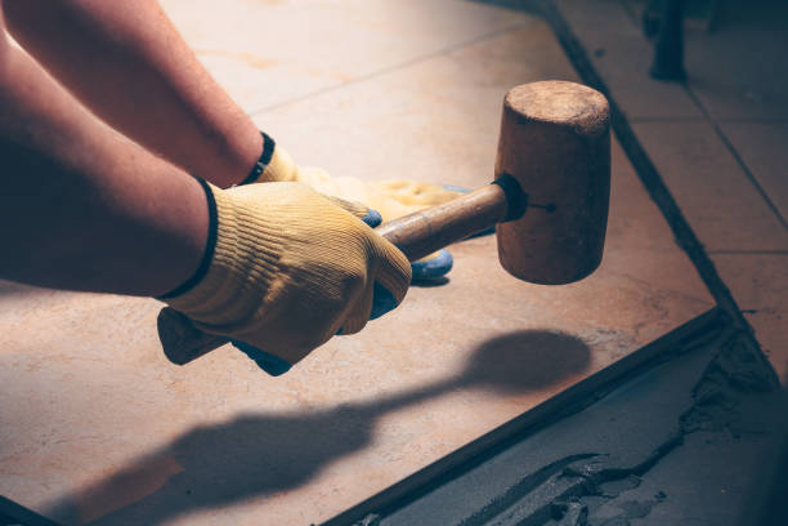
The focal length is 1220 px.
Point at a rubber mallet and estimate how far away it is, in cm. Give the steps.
Position in the image: (518, 201)
Edges: (170, 360), (607, 151)
Size in the image = √((607 - 170)² + (360 - 151)²) = 484 px
Actual size ≈ 33.7 cm
Distance = focal length × actual size / size in the image = 1220 × 33.7 / 484 = 84.9 cm
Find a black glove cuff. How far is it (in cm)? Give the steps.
Position in the image: (207, 245)
Edges: (187, 290), (210, 187)
Size in the image = √((210 - 187)² + (290 - 187)²) = 106 px
Actual size ≈ 6.1 cm
Distance = focal length × actual size / size in the image = 1220 × 6.1 / 106 = 70.2 cm
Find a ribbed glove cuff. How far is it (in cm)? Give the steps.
Position in the image: (232, 267)
Edges: (210, 329), (253, 209)
Size in the image = √((253 - 210)² + (329 - 209)²) = 127 px
Actual size ≈ 7.5 cm
Distance = focal length × actual size / size in the image = 1220 × 7.5 / 127 = 72.0 cm
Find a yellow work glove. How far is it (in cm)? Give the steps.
Position in the image: (290, 268)
Edges: (164, 297), (406, 261)
Size in the image = √((406 - 164)² + (297 - 261)²) = 245 px
Actual size ≈ 14.8 cm
Distance = focal length × actual size / size in the image = 1220 × 14.8 / 245 = 73.7 cm
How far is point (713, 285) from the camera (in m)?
0.983
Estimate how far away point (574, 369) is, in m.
0.878
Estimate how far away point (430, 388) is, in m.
0.867
